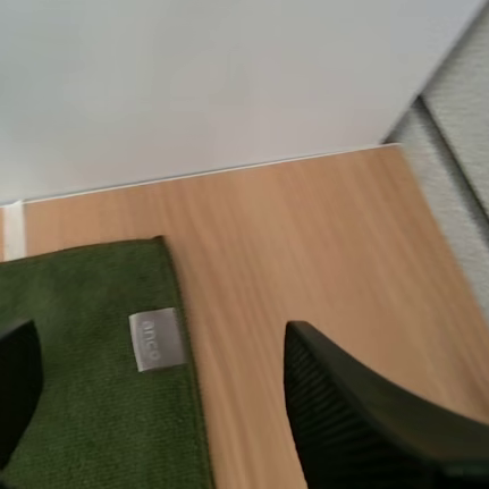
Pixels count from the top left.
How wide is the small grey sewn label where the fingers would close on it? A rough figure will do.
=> 1 in
